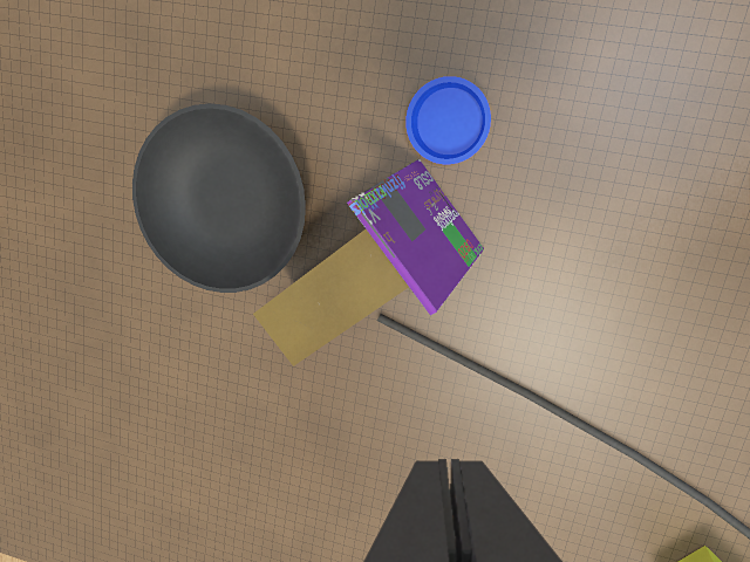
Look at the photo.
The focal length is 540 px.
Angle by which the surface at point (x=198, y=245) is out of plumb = 57 degrees
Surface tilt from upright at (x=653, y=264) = 90 degrees
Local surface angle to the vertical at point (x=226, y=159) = 90 degrees
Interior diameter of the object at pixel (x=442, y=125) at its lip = 4.6 cm
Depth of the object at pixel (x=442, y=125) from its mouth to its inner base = 1.3 cm
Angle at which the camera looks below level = 71 degrees
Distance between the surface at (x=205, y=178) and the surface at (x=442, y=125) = 17.5 cm
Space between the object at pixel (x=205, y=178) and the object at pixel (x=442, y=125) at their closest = 7.4 cm
